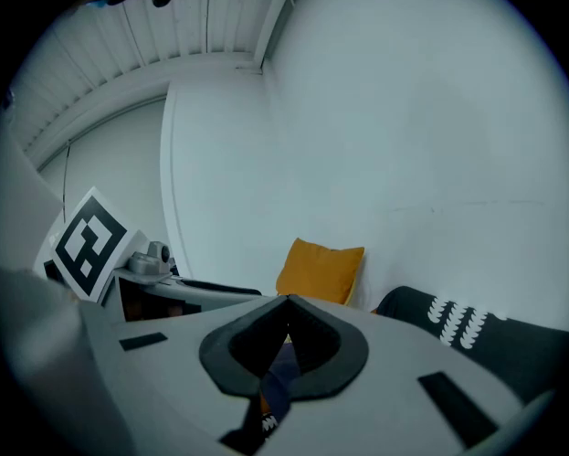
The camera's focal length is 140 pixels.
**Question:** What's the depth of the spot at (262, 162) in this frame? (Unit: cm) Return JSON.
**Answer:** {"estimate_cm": 109.0}

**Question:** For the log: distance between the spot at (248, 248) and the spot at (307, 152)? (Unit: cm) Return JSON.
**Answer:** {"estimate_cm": 82.9}

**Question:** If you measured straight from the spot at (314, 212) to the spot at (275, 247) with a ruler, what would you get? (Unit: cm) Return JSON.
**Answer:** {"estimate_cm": 49.8}

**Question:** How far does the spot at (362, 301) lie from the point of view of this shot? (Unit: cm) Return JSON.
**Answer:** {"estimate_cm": 59.5}

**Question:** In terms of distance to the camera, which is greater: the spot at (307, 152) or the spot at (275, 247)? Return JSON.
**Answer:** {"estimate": "spot at (275, 247)"}

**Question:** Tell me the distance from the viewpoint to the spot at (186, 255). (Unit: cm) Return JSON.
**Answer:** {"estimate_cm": 96.2}

